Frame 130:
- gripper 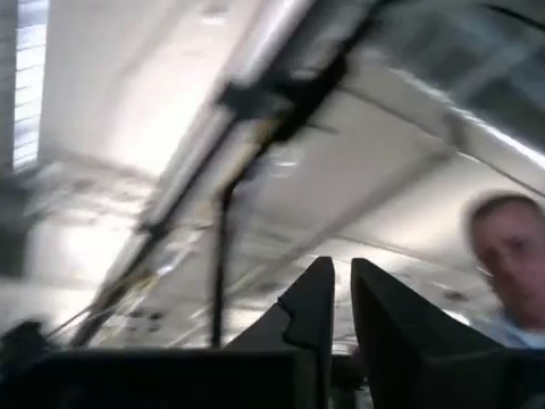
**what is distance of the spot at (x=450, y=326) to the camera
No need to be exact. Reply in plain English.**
Roughly 6 cm.

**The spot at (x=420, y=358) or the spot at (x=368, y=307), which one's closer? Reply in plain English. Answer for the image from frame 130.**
The spot at (x=420, y=358) sits closer.

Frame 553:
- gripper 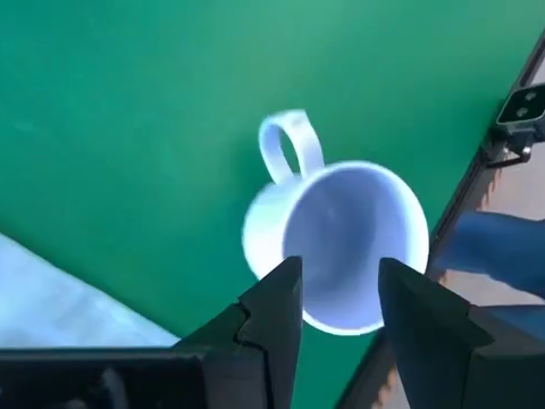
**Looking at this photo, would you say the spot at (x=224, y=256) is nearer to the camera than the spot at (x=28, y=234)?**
Nope

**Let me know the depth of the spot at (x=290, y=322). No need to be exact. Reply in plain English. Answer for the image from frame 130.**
The camera is 7 cm from the spot at (x=290, y=322).

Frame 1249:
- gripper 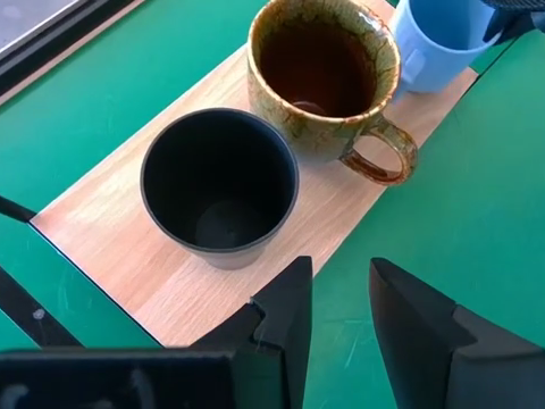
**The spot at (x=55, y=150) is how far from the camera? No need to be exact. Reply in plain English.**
37 cm, roughly.

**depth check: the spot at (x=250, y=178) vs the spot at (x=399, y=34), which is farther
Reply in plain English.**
The spot at (x=399, y=34), I'd say.

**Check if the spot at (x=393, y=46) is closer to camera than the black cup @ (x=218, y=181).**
Yep

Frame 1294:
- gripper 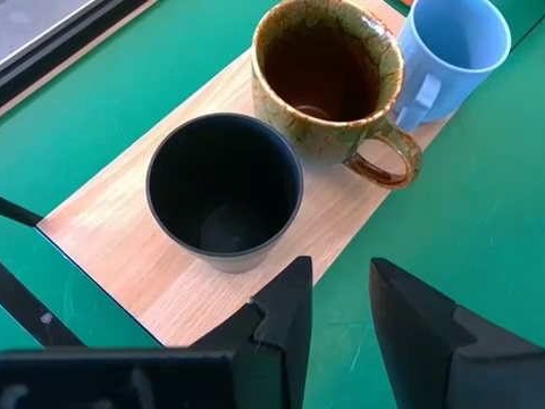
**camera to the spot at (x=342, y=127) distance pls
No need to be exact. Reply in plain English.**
The camera is 22 cm from the spot at (x=342, y=127).

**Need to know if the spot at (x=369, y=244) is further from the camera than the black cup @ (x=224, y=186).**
Yep

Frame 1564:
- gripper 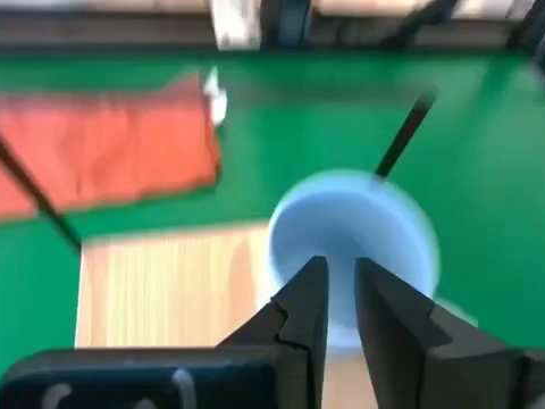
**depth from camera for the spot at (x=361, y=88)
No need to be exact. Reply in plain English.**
Approximately 44 cm.

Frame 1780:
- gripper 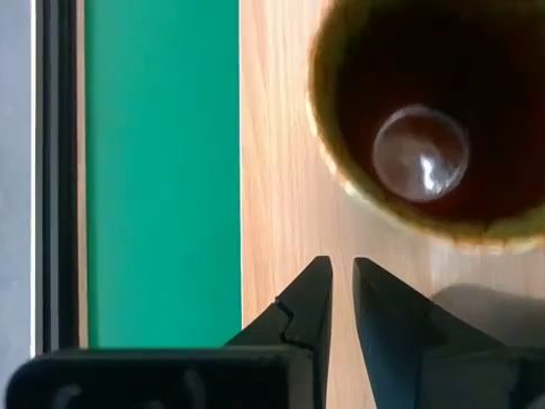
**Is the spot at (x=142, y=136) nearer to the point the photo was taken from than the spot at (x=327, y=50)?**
Nope

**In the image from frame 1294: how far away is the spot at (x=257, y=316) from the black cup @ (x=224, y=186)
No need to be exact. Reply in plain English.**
About 22 cm, straight-line.

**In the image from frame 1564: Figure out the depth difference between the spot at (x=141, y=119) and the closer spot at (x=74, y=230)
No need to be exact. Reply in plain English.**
5 cm.

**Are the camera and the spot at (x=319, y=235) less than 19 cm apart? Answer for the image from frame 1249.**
Nope

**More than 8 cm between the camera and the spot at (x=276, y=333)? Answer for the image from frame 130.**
Nope

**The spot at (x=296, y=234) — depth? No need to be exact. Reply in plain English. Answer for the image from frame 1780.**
It's roughly 22 cm from the lens.

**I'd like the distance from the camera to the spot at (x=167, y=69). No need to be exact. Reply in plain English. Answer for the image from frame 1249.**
Depth: 40 cm.

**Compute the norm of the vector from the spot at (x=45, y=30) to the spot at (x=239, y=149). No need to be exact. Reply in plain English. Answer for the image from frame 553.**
Roughly 13 cm in a straight line.

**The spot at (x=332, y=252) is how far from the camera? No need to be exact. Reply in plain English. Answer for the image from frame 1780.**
22 cm from the camera.

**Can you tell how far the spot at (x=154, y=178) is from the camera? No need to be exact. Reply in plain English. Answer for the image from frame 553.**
Depth: 25 cm.

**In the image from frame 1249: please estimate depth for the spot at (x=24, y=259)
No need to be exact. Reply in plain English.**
It's about 34 cm away.

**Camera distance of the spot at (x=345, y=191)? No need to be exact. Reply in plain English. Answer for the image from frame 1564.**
Its depth is about 20 cm.

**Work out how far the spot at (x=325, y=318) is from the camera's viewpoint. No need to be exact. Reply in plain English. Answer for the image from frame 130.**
7 cm, roughly.

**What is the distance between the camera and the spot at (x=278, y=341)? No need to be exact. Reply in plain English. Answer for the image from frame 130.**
Roughly 6 cm from the viewpoint.

